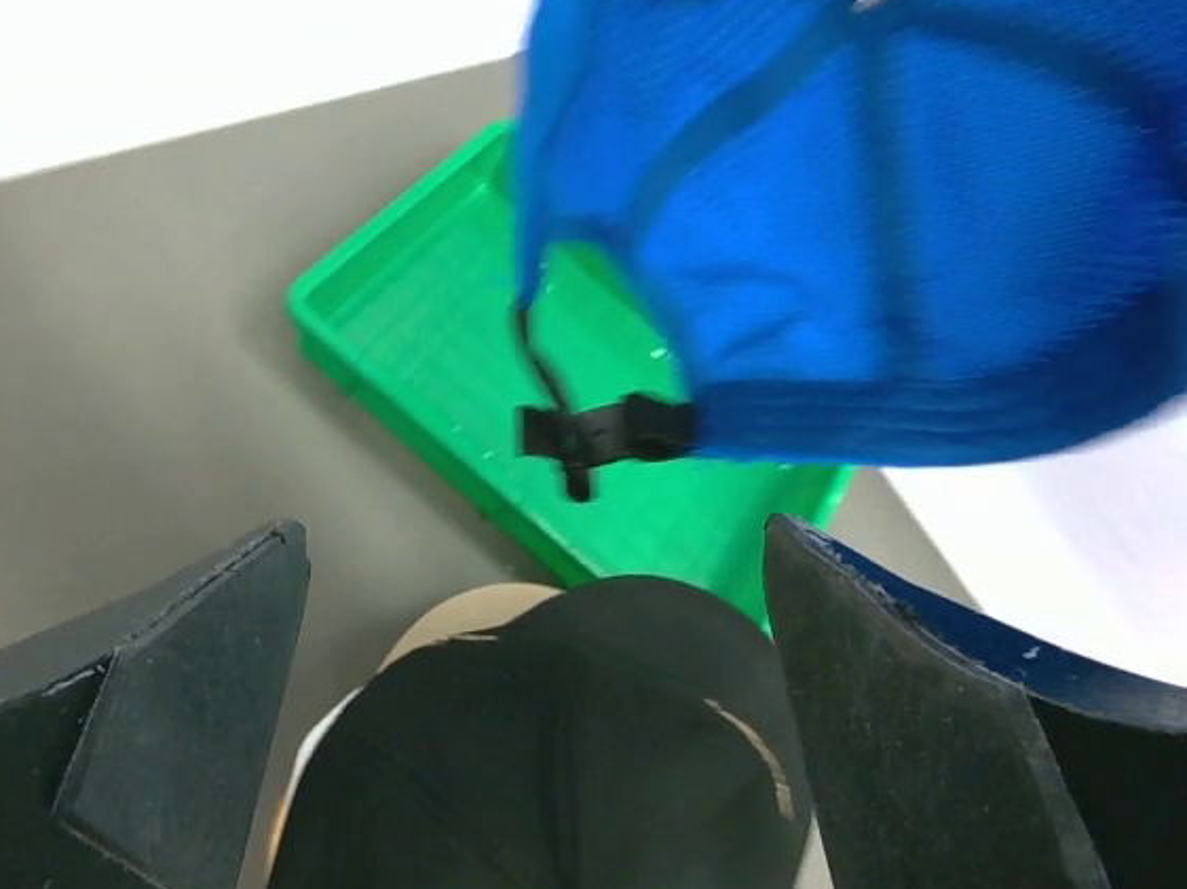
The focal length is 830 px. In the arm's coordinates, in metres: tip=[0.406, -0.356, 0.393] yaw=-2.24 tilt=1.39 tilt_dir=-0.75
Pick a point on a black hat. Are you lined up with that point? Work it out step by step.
Black hat: at (579, 767)
Where the gripper would land if lowered vertically: (359, 690)
Offset right in the picture: about 0.056 m
Offset up in the picture: about -0.027 m
Picture right, in the arm's axes = (cos(yaw), sin(yaw)) = (cos(-2.24), sin(-2.24)) = (-0.620, -0.784)
Picture up, in the arm's axes = (-sin(yaw), cos(yaw)) = (0.784, -0.620)
Move = offset right * picture right + offset up * picture up = 0.056 * (-0.620, -0.784) + (-0.027) * (0.784, -0.620) = (-0.056, -0.027) m
New position = tip + move = (0.406, -0.356) + (-0.056, -0.027) = (0.350, -0.383) m
Length of the move = sqrt((-0.056)^2 + (-0.027)^2) = 0.062 m
Lined up (within 0.02 m)? 0.062 >= 0.02, so no
